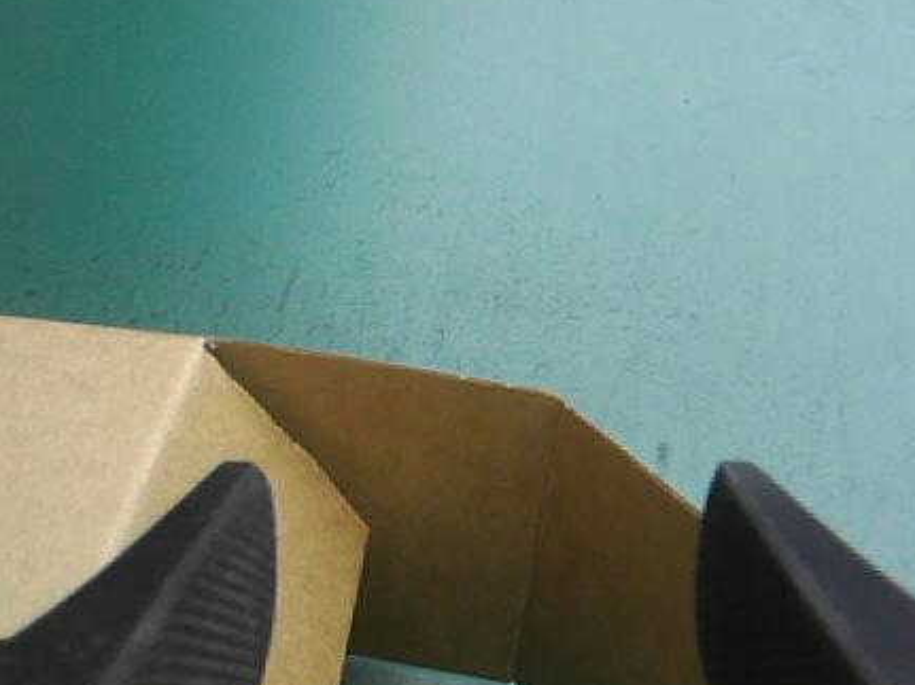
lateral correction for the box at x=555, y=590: right
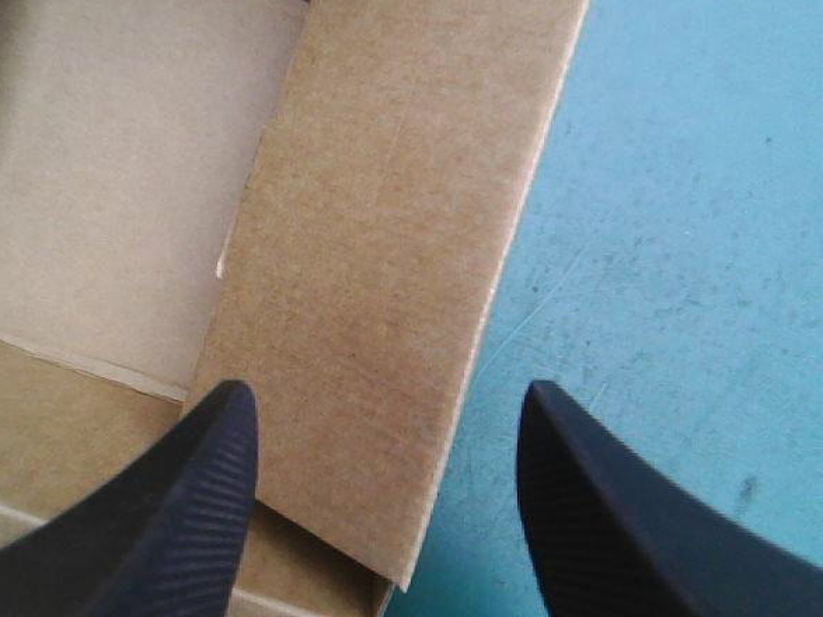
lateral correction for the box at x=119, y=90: left
